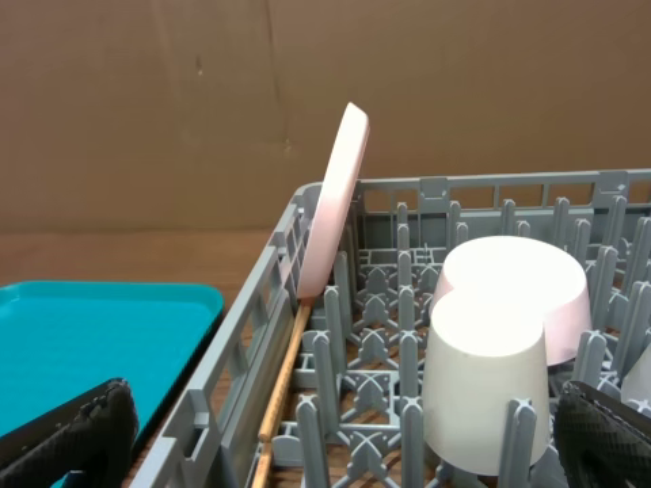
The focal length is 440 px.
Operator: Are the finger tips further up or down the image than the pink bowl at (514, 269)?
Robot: Down
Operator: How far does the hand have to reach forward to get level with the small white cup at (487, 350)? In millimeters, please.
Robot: About 103 mm
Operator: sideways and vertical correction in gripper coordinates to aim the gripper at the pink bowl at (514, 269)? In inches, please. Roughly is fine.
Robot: Right by 5 in, down by 3 in
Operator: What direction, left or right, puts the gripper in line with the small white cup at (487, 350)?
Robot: Right
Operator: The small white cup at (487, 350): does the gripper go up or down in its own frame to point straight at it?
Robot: Down
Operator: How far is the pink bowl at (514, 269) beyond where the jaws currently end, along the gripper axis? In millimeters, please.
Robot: About 211 mm
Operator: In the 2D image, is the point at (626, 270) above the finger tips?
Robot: Yes
